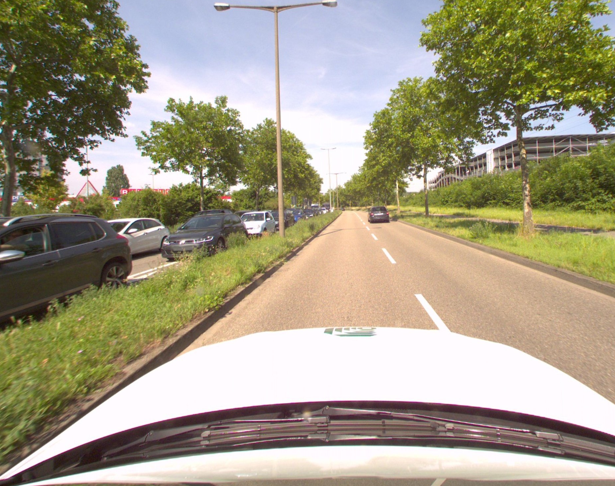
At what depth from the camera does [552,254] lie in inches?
265

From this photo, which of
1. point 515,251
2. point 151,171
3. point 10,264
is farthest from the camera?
point 151,171

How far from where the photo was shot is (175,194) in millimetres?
36593

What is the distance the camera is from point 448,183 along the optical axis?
6286cm

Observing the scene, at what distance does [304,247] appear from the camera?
40.3 feet

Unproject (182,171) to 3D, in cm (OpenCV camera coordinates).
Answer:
(-866, -505, 2334)

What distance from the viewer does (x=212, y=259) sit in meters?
7.79

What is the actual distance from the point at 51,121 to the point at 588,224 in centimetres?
2287

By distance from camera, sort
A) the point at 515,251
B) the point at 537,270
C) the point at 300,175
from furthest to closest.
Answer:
the point at 300,175 > the point at 515,251 > the point at 537,270

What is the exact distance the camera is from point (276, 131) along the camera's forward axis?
13.3 m

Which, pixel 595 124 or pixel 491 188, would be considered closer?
pixel 595 124

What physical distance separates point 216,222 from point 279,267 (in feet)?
19.7

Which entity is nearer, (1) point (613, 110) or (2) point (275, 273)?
(2) point (275, 273)

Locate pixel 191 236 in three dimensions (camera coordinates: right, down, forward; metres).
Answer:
(-3.53, -0.23, 10.56)

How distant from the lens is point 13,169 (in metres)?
14.9

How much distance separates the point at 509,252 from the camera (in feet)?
26.2

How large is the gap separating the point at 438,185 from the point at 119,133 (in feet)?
198

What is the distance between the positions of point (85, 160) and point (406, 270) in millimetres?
15628

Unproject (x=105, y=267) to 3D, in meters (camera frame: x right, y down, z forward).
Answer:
(-3.55, 0.39, 6.32)

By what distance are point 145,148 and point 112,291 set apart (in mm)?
22790

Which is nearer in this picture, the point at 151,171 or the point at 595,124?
the point at 595,124

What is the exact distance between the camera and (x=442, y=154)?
23.6 meters

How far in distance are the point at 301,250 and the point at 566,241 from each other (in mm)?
8123
